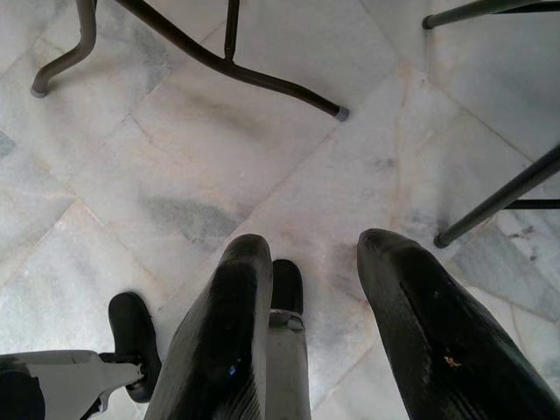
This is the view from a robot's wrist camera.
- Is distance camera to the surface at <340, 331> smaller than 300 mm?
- No
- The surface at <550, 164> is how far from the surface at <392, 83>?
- It's about 354 mm.
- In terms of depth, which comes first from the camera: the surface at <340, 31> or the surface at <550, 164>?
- The surface at <550, 164>, it seems.
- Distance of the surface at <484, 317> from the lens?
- It's 62 mm away.
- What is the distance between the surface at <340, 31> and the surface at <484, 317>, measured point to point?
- Approximately 731 mm.
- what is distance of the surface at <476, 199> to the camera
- 638 mm from the camera.
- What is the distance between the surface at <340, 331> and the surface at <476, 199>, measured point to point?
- Somewhere around 342 mm.
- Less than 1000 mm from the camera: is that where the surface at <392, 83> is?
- Yes
